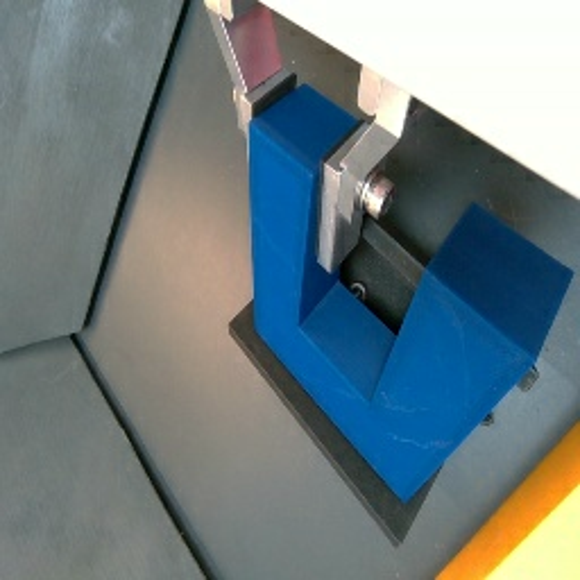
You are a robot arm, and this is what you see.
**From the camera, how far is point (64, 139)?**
It's roughly 26.7 centimetres from the lens.

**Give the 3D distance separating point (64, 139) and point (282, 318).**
They're about 21.6 centimetres apart.

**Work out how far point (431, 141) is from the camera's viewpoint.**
It's roughly 18.0 centimetres from the lens.

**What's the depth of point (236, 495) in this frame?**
Around 25.3 centimetres.

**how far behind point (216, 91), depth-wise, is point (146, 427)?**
Point (146, 427) is farther by 5.3 centimetres.

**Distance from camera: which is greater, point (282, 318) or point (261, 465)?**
Point (261, 465) is the farther one.

